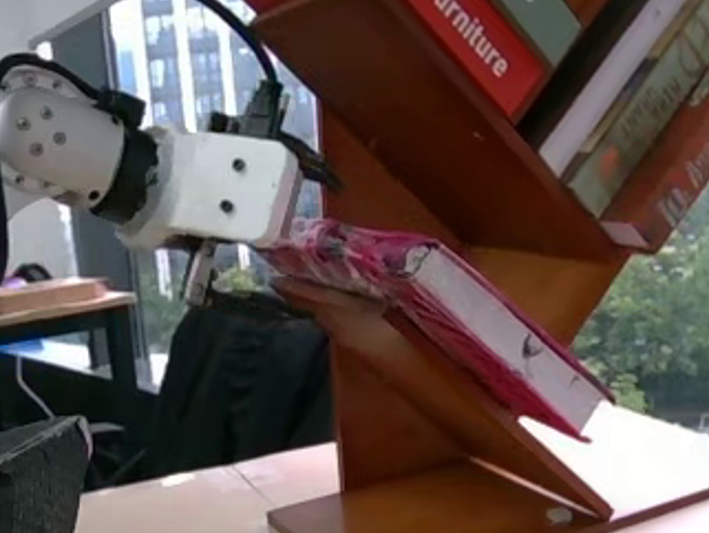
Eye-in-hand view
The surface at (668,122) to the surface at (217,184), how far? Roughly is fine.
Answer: 0.22 m
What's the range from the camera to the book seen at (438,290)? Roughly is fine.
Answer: 0.39 m
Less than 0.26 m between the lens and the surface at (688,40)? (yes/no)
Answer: no
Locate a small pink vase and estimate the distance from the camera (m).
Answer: can't see any small pink vase
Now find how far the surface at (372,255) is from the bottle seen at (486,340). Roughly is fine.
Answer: can't see any bottle
